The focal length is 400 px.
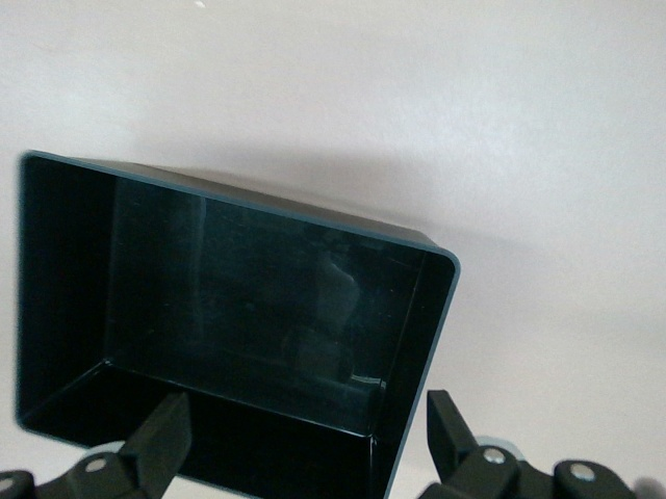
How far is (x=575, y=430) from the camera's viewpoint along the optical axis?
389mm

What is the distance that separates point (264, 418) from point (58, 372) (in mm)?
204

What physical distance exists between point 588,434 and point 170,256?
448 millimetres

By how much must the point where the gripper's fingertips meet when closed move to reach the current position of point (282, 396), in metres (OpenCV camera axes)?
(-0.045, 0.092, 0.256)

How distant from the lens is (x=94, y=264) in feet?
1.289

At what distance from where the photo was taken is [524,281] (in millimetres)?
363

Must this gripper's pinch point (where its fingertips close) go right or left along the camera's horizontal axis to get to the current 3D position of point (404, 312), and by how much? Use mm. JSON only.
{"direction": "right", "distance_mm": 76}

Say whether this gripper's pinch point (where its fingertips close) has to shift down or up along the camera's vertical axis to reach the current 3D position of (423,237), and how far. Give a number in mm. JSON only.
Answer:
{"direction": "up", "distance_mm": 71}

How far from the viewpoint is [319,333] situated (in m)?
0.397

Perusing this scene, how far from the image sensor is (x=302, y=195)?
373 mm

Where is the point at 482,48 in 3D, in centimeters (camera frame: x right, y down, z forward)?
(11.9, -16.4, 32.3)

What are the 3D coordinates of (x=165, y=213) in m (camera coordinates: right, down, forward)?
(-0.166, -0.037, 0.392)

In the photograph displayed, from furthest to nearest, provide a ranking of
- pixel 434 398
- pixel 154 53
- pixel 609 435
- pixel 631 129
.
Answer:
1. pixel 609 435
2. pixel 154 53
3. pixel 631 129
4. pixel 434 398

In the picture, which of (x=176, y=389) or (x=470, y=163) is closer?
(x=470, y=163)

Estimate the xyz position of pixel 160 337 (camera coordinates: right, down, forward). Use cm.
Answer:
(-18.6, 9.2, 42.7)

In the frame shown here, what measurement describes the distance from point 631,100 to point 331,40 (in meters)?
0.247

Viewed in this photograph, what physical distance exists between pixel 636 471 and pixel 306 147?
44.5 cm

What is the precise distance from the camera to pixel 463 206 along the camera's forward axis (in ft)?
1.165

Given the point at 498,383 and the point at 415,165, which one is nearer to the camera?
the point at 415,165

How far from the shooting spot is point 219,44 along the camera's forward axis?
351 millimetres

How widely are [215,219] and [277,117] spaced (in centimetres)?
11.2

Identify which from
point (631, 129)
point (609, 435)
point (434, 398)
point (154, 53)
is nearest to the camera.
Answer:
point (434, 398)

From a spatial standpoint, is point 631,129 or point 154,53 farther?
point 154,53

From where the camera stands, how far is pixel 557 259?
0.354 meters

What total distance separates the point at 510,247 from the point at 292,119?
0.225m

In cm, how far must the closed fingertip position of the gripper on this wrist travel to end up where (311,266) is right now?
22.4

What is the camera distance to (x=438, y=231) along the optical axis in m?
0.363
